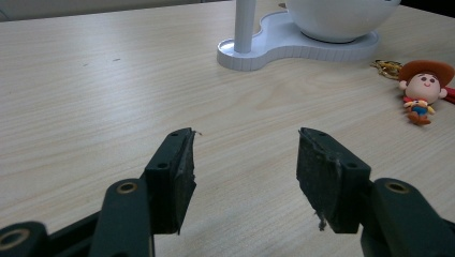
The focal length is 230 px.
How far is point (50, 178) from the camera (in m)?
0.142
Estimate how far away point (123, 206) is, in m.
0.060
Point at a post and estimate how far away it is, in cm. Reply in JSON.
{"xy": [244, 24], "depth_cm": 24.5}
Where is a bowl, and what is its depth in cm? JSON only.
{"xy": [339, 17], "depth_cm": 25.3}
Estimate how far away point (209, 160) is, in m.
0.159
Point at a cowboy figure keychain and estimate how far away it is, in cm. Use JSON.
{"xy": [424, 88], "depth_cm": 20.4}
